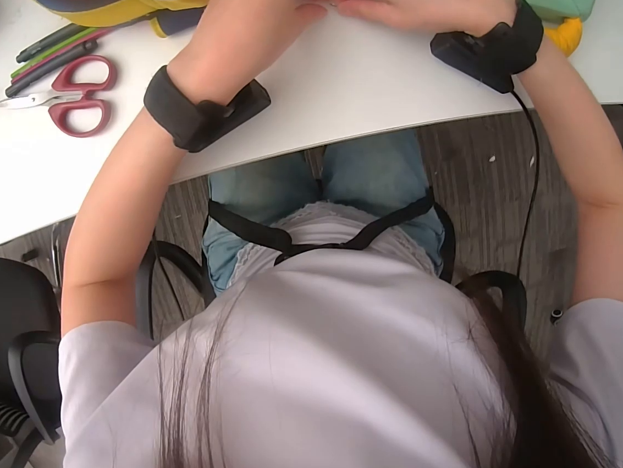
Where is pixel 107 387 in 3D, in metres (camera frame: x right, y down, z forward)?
(-0.131, 0.103, 0.178)

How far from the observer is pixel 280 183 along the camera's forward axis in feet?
1.551

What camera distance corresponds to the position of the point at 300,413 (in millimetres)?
146

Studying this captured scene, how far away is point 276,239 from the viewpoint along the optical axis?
34.9 centimetres

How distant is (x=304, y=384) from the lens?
0.518ft

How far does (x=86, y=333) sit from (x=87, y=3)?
239 mm

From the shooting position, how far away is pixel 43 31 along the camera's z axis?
0.777 feet

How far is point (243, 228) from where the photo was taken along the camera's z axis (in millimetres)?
400

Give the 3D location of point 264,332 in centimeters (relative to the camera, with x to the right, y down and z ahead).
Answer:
(-2.6, 5.7, 18.8)

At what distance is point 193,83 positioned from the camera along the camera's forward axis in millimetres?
166

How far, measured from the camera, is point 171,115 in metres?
0.167

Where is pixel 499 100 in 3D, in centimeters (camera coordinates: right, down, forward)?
(17.3, -11.7, 25.5)

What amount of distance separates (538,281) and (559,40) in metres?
1.049

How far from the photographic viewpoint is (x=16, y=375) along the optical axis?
17.56 inches
